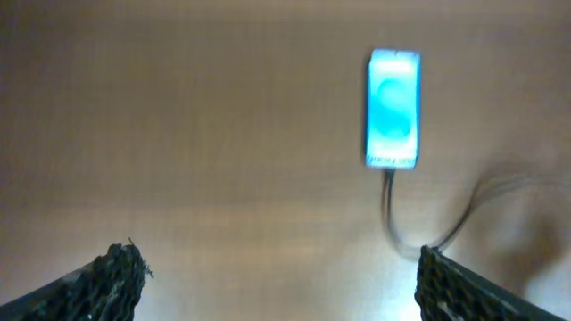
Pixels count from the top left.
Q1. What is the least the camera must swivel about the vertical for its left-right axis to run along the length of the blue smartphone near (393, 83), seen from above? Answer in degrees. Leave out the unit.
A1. 87

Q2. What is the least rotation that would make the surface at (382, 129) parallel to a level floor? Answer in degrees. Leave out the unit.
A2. 3

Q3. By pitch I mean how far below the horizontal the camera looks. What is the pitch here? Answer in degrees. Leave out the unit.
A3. 84

